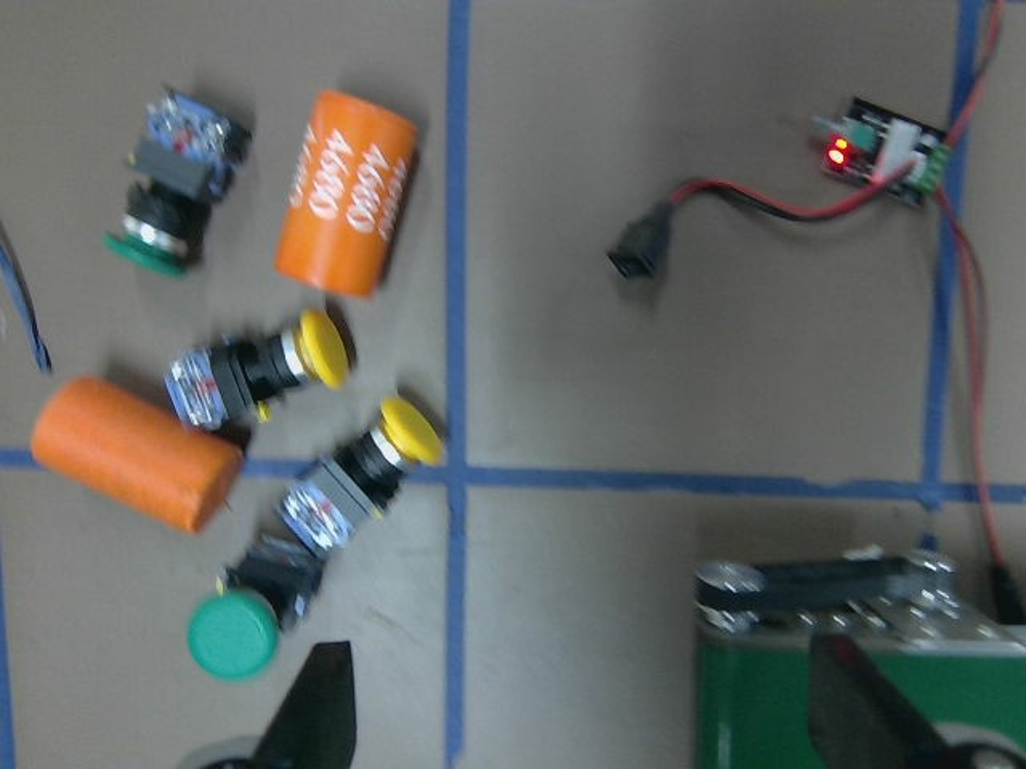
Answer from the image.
- If the image's left-right axis were kept as is, which side of the yellow button at (407,431) would the green button at (233,628) be on: right or left?
- Left.
- If your backpack had only a little room left, which would be easier to squeeze in: the orange cylinder at (358,144) or the yellow button at (407,431)?
- The yellow button.
- If someone wrote a plus sign in front of their answer for the length of the yellow button at (407,431) minus the length of the orange cylinder at (358,144), did they err?
- Yes.
- Which side of the green button at (233,628), left or right in the image, would need padding to protect it from a sideways knock against the yellow button at (407,431)?
- Right.
- Sorting the image centre and the orange cylinder at (358,144) by x ascending, which comes first, the object or the centre?
- The object.
